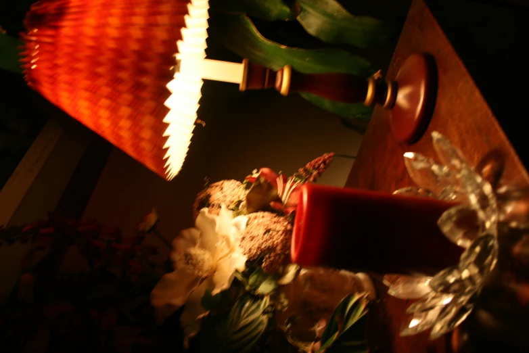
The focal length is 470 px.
What's the distance from my viewpoint to the spot at pixel 208,224? I need it in inches.
About 20.8in.
Estimate the camera's range to the crystal glass holder near 459,230. I need it in inches.
About 12.5in.
Report the depth difference of the lamp base near 414,97 with respect to the red candle near 370,231. I need it in inches.
About 4.7in.
